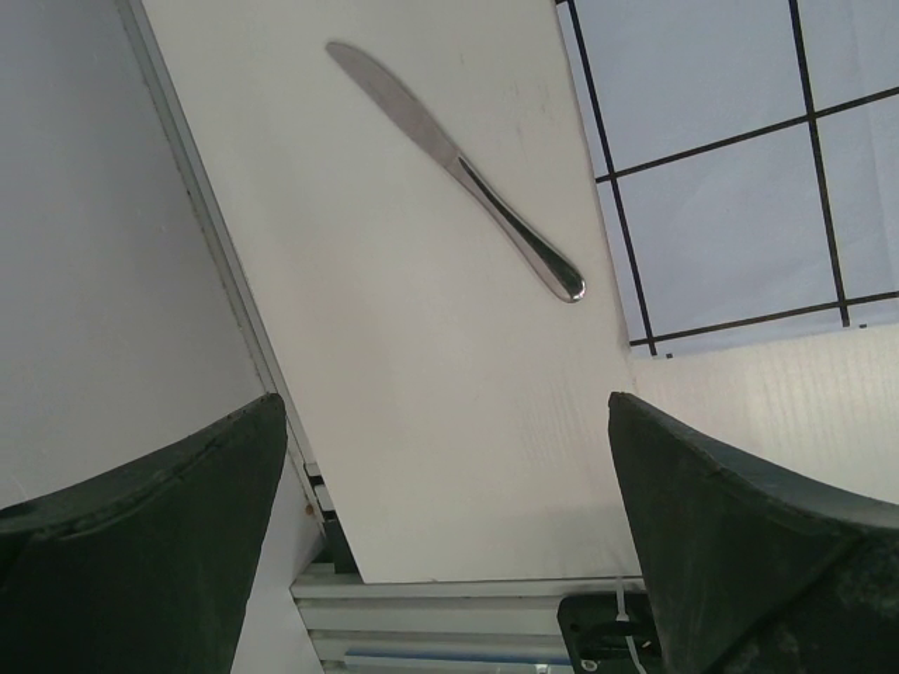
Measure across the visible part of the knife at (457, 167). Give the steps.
Actual size ~ 18.7 cm
Endpoints: (340, 42), (580, 298)
Size in the image = sqrt((580 - 340)**2 + (298 - 42)**2) = 351 px
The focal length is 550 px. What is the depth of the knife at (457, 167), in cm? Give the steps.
Depth = focal length * actual size / size in the image = 550 * 18.7 / 351 = 29.3 cm
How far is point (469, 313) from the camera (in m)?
0.309
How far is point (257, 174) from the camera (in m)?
0.332
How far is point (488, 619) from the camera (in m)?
0.370
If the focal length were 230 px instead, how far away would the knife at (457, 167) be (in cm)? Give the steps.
Depth = focal length * actual size / size in the image = 230 * 18.7 / 351 = 12.3 cm
